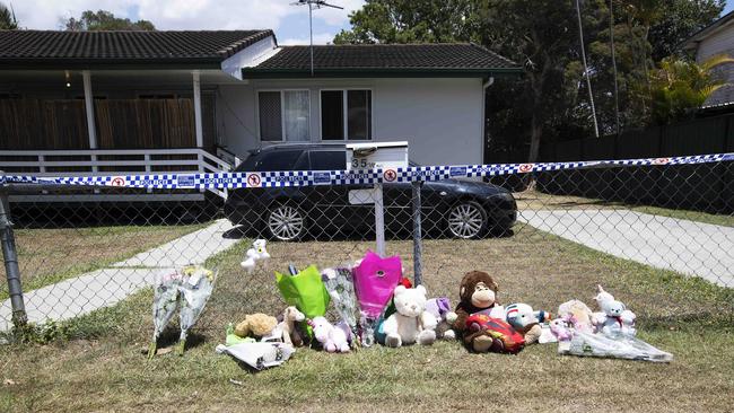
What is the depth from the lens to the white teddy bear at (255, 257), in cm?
392.6
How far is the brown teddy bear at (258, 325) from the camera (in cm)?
352.9
